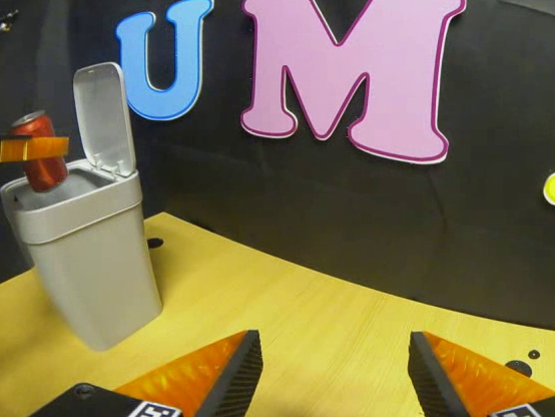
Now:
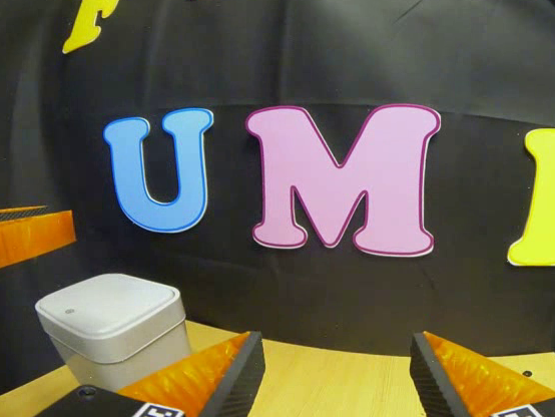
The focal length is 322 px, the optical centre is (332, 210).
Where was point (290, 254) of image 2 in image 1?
[278, 145]
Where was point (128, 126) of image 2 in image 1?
[137, 21]
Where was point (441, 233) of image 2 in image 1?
[458, 139]
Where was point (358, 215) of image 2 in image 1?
[355, 102]
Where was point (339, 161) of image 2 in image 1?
[337, 39]
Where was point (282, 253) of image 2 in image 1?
[269, 143]
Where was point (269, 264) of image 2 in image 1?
[257, 156]
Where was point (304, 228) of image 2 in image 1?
[294, 114]
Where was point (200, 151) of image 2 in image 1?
[198, 37]
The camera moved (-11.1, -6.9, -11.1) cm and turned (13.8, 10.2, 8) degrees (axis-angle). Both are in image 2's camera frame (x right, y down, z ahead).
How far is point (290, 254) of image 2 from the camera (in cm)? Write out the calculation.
In image 1: (278, 145)
Lens distortion: too large to triangulate
Depth by eye ≈ 63.4 cm
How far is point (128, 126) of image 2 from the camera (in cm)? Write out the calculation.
In image 1: (137, 21)
Lens distortion: too large to triangulate
Depth by eye ≈ 61.7 cm
